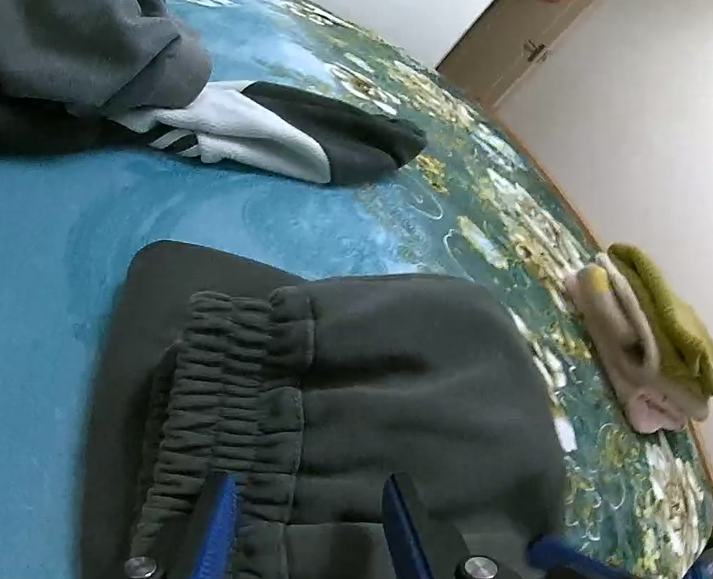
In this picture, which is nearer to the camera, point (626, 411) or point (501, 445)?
point (501, 445)

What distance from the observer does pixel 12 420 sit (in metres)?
0.128

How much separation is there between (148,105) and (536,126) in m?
2.862

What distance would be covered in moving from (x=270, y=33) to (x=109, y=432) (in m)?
0.744

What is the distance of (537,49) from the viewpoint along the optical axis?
2601mm

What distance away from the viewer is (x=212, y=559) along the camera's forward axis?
0.246 ft

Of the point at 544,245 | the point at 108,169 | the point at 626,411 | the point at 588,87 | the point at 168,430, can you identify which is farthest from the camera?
the point at 588,87

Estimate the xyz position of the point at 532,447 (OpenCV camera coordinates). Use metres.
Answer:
(0.073, 0.061, 0.161)

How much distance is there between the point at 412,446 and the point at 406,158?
1.219 feet

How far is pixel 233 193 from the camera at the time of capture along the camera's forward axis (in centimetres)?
30.7

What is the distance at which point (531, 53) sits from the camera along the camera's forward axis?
2.647m

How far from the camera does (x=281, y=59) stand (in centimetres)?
59.8

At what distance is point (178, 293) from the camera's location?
184mm

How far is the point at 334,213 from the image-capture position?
363 mm

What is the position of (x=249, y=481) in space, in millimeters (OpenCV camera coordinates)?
(-32, 57, 121)

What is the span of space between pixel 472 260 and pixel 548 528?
0.335 metres

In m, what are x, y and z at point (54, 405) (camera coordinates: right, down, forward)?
(-0.122, 0.042, 0.144)

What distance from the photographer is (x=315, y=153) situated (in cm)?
35.4

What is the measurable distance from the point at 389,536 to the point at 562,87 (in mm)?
3063

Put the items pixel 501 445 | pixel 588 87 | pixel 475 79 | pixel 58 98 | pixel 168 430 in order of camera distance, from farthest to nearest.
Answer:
pixel 475 79
pixel 588 87
pixel 58 98
pixel 501 445
pixel 168 430

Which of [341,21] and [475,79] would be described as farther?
[475,79]

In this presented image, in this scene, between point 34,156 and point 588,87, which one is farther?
point 588,87

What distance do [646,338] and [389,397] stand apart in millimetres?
476
